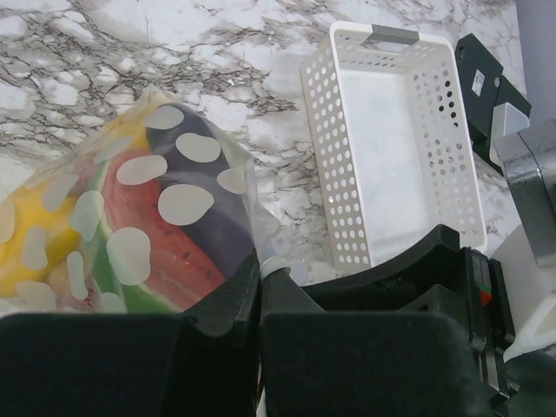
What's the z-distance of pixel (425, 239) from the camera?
16.4 centimetres
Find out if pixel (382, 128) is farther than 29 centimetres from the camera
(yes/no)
yes
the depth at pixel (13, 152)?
29.9 centimetres
